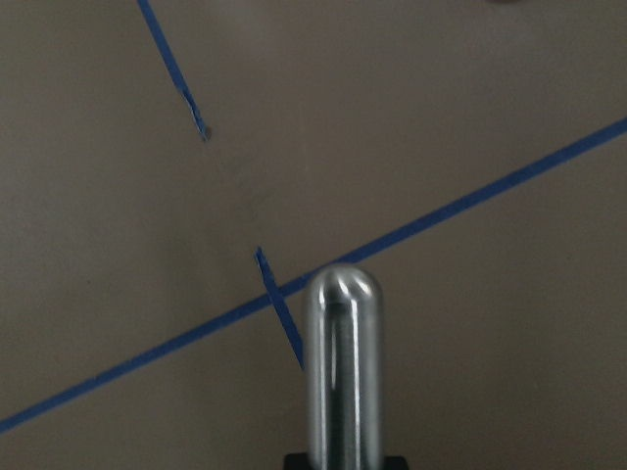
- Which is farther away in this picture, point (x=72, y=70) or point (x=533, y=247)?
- point (x=72, y=70)
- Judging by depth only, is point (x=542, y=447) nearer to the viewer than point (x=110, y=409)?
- yes
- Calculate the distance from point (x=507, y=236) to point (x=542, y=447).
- roughly 0.146 m
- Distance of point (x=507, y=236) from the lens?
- roughly 0.328 m
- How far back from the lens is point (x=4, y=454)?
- roughly 0.382 m
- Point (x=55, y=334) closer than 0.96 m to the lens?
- yes
